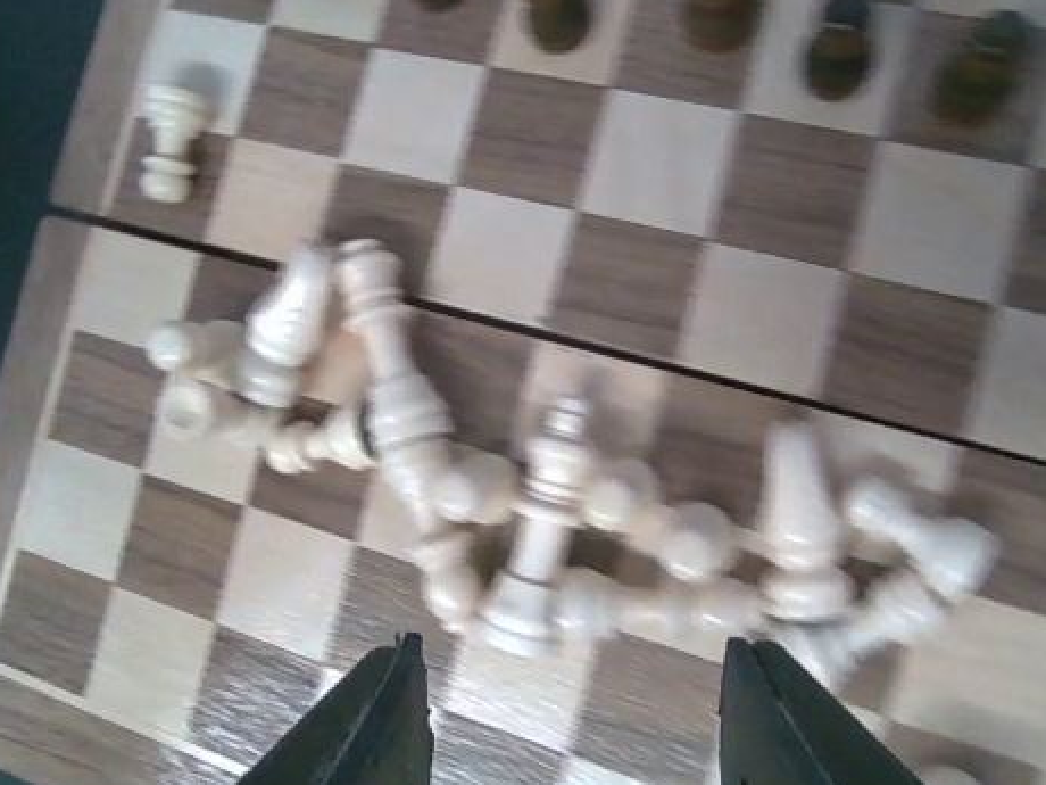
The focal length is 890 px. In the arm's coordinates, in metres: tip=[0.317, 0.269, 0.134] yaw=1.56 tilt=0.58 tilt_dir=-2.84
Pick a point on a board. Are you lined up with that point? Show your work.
Board: pixel (999, 287)
Where the gripper would land: (660, 580)
Gap right in the picture ≈ 0.070 m
Gap up in the picture ≈ 0.061 m
Picture right, in the arm's axes = (cos(yaw), sin(yaw)) = (cos(1.56), sin(1.56)) = (0.011, 1.000)
Picture up, in the arm's axes = (-sin(yaw), cos(yaw)) = (-1.000, 0.011)
Move = gap right × picture right + gap up × picture up = 0.070 × (0.011, 1.000) + 0.061 × (-1.000, 0.011) = (-0.060, 0.071) m
New position = tip + move = (0.317, 0.269) + (-0.060, 0.071) = (0.257, 0.340) m
Length of the move = √((-0.060)² + 0.071²) = 0.093 m
Lined up (within 0.02 m)? 0.093 ≥ 0.02, so no
